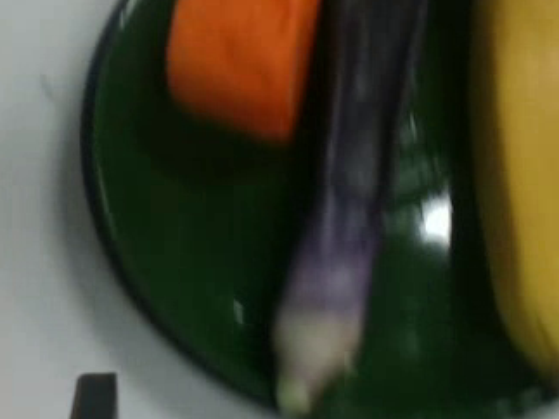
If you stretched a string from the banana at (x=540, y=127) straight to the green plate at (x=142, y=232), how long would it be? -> ~5.6 inches
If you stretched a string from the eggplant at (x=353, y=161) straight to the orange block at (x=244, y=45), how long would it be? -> ~2.2 inches
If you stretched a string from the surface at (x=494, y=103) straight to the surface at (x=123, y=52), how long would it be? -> ~5.4 inches
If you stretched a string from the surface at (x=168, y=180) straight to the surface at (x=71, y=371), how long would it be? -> ~3.1 inches
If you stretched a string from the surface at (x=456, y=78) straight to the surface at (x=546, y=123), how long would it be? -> ~2.3 inches
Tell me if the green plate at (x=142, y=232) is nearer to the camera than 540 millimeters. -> yes
